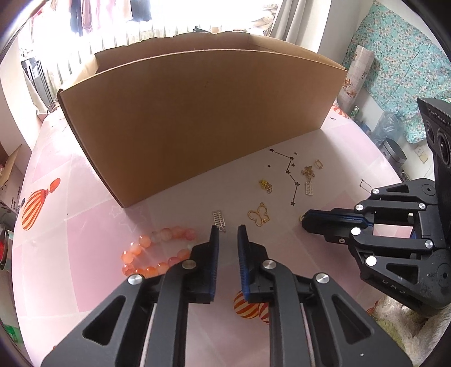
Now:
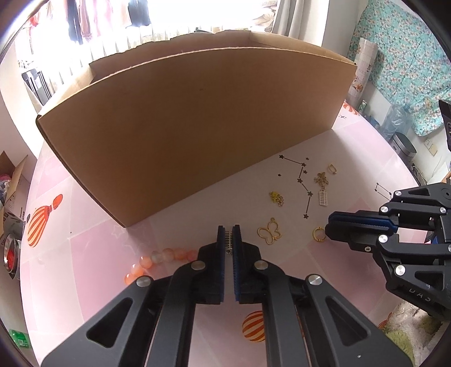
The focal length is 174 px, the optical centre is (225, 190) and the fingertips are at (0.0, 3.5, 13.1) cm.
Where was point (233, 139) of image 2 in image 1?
[229, 131]
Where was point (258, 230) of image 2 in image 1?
[249, 213]
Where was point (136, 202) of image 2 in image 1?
[137, 183]
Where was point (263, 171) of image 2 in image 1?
[254, 161]
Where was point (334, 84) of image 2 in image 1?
[324, 88]
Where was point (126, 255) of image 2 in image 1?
[123, 233]
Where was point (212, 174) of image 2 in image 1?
[208, 161]
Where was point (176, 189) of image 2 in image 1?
[174, 174]
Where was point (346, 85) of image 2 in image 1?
[336, 89]
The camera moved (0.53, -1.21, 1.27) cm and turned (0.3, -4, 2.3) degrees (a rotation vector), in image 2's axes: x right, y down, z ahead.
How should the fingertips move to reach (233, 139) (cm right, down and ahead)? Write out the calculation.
Same point in image 1: (229, 131)
Lens distortion: too large to triangulate
Depth: about 12.1 cm
Right of the camera: about 0.6 cm
Down from the camera: about -3.7 cm
Offset = (right, down, depth) - fingertips = (0.6, -3.7, 12.1) - (0.0, 3.5, 13.1) = (0.6, -7.2, -1.0) cm
Between the fingers? no
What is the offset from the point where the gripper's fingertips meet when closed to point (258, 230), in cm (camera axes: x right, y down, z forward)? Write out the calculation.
Same point in image 1: (249, 213)
Lens distortion: small
With the camera's turn undone = (249, 213) rotated by (-0.3, 4, -2.3) degrees = (262, 213)
Parallax in y = 213 - 230 = -17 px
Pixels from centre = 213 - 190 = 23 px
Depth = (focal length * move down - pixels from centre * move ahead) / parallax = (174 * (-1.21) - 23 * 1.27) / (-17) = (-210.54 - 29.21) / (-17) = -239.75 / (-17) = 14.1 cm
Right of the camera = (x - centre x) * depth / focal length = (258 - 225) * 14.1 / 174 = 2.7 cm
Down from the camera = (y - centre y) * depth / focal length = (230 - 190) * 14.1 / 174 = 3.2 cm
Offset = (right, down, depth) - fingertips = (2.7, 3.2, 14.1) - (0.0, 3.5, 13.1) = (2.7, -0.3, 1.0) cm
Between the fingers? maybe
